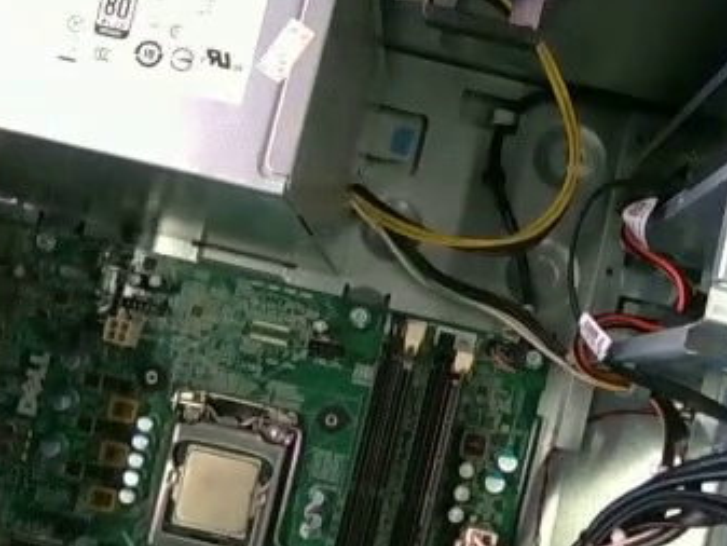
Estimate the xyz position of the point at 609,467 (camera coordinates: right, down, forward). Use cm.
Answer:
(10.5, 8.3, 35.3)

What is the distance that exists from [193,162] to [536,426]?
7.75 inches

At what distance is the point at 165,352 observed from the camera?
35.2 centimetres

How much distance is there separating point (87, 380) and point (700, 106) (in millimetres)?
254

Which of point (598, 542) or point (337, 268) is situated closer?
point (598, 542)

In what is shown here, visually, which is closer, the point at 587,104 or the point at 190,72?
the point at 190,72

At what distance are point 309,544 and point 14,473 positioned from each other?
0.123 m

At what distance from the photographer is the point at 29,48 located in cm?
22.2

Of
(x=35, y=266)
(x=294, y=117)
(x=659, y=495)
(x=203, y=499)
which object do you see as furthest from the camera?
(x=35, y=266)

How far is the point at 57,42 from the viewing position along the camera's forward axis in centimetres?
22.2

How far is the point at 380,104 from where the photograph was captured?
37.3 centimetres

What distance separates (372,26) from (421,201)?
89mm

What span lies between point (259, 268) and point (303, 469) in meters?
0.086

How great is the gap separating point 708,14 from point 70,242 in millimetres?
255

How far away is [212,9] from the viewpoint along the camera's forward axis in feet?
0.722

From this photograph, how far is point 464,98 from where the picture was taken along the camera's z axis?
37.0 cm

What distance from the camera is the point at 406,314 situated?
34.9cm

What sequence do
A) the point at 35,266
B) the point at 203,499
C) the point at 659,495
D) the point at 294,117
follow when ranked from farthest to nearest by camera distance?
the point at 35,266, the point at 203,499, the point at 659,495, the point at 294,117

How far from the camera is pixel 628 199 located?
297 mm

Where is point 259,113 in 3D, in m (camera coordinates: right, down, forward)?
(-0.025, -0.038, 0.216)

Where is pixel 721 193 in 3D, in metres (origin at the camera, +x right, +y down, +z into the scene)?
(0.103, -0.023, 0.241)

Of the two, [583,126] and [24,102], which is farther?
[583,126]

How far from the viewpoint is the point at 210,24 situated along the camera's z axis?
0.220 metres
